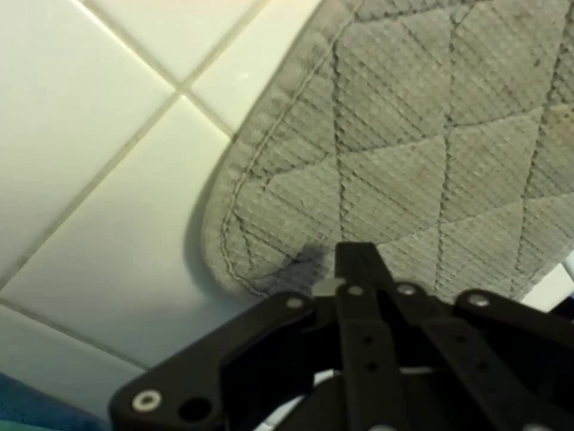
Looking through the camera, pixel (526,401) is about 7.6 cm away.
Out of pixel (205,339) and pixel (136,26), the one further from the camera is pixel (136,26).
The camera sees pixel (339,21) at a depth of 15.4 cm.
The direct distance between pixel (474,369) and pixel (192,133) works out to 11.7 cm.
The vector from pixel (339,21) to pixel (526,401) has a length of 12.9 cm.
